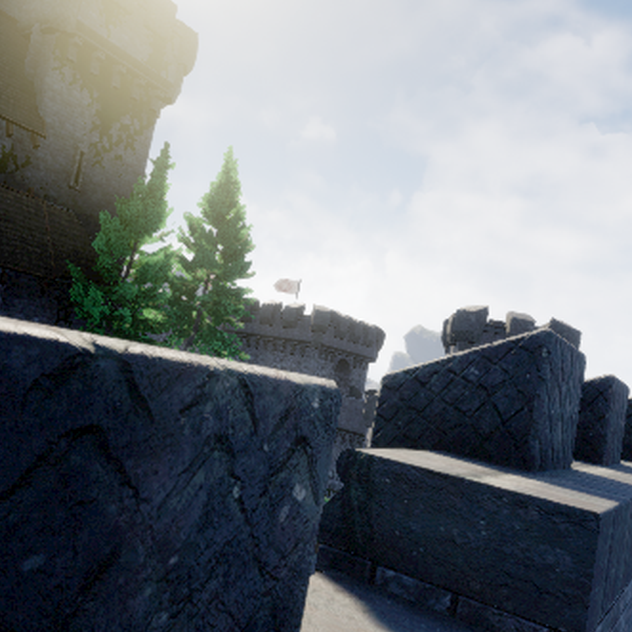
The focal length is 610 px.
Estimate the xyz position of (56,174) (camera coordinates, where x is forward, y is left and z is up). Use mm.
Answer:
(26772, 11450, 6212)

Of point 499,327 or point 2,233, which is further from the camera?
point 499,327

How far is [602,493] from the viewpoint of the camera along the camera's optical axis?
139 inches

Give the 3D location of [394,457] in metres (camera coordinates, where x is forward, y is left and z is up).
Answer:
(3.36, -0.43, -0.78)

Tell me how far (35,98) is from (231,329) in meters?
31.3

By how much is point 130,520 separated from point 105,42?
100 feet

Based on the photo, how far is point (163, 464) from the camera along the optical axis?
52.8 inches

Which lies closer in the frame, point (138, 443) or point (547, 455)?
point (138, 443)

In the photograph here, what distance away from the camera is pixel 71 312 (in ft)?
81.0

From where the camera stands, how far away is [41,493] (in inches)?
43.5

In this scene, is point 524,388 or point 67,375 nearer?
point 67,375

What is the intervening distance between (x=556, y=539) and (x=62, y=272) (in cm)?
2399

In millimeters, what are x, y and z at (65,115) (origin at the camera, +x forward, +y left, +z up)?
(26869, 11067, 8852)

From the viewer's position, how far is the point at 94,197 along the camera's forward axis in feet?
93.4

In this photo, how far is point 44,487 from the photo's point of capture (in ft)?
3.64

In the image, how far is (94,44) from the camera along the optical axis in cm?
2712

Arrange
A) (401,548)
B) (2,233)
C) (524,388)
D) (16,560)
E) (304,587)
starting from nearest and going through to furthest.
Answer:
(16,560) → (304,587) → (401,548) → (524,388) → (2,233)

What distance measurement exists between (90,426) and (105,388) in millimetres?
78

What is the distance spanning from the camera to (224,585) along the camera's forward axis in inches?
61.1

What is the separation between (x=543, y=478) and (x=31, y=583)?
3335 mm

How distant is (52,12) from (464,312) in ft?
82.9

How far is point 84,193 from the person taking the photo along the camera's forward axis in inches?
1104

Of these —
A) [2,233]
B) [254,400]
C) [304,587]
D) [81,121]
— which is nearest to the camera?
[254,400]
